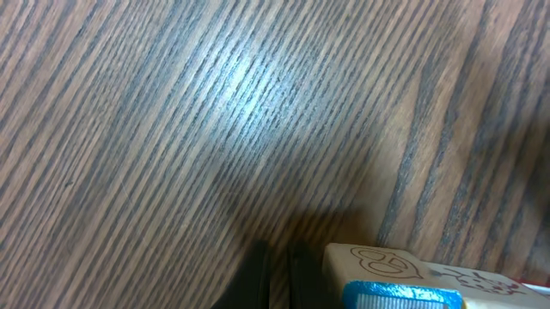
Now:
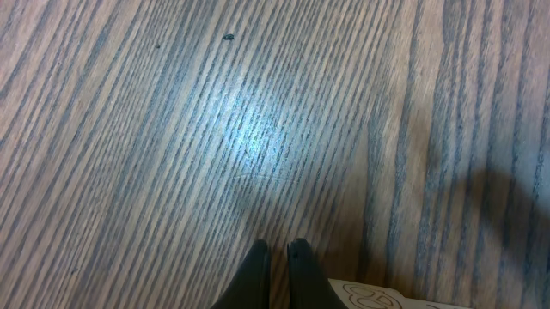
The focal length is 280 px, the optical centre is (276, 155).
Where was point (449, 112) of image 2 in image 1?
[518, 71]
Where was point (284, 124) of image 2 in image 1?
[326, 55]
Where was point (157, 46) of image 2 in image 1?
out of view
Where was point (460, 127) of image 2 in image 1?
[525, 90]
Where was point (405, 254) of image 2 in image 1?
[435, 218]
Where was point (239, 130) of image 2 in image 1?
[274, 54]
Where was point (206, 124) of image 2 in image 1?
[237, 41]
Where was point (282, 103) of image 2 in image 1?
[328, 30]
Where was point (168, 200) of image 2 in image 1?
[182, 121]
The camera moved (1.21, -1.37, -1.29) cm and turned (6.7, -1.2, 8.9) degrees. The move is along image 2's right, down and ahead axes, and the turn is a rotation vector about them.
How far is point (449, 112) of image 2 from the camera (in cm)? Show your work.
Same point in image 1: (518, 71)
Lens distortion: small
Without the rotation = (518, 71) rotated by (-6.7, 1.2, -8.9) degrees = (506, 69)
Disparity in x = 506 - 449 = 57 px
Pixels from centre = 506 - 276 = 230 px
Depth = (focal length * move right - pixels from centre * move ahead) / disparity = (280 * 1.21 - 230 * (-1.29)) / 57 = (338.8 - (-296.7)) / 57 = 635.5 / 57 = 11.1 cm
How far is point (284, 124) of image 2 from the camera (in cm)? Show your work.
Same point in image 1: (326, 55)
Lens distortion: small
Without the rotation = (326, 55) rotated by (-6.7, 1.2, -8.9) degrees = (317, 84)
Disparity in y = 84 - 124 = -40 px
Pixels from centre = 84 - 155 = -71 px
Depth = (focal length * move down - pixels from centre * move ahead) / disparity = (280 * (-1.37) - (-71) * (-1.29)) / (-40) = (-383.6 - 91.59) / (-40) = -475.19 / (-40) = 11.9 cm
